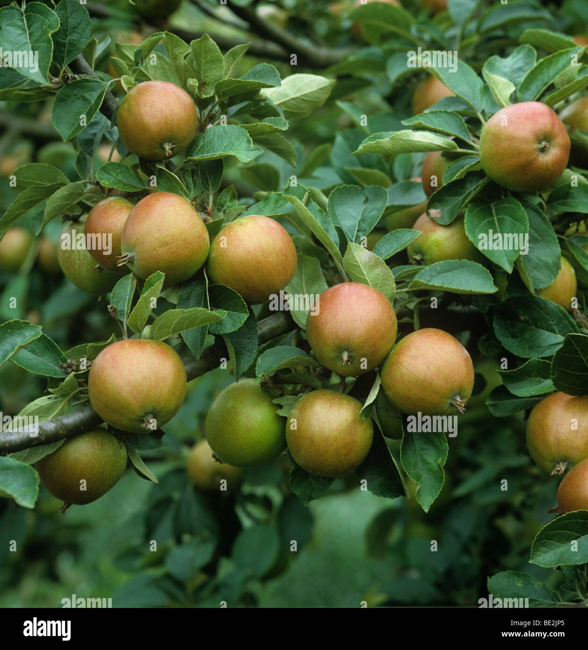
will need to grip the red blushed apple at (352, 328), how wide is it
~7 centimetres
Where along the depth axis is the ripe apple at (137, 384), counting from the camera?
~65 centimetres
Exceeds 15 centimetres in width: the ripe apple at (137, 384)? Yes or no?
no
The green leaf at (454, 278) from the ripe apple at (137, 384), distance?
~25 centimetres
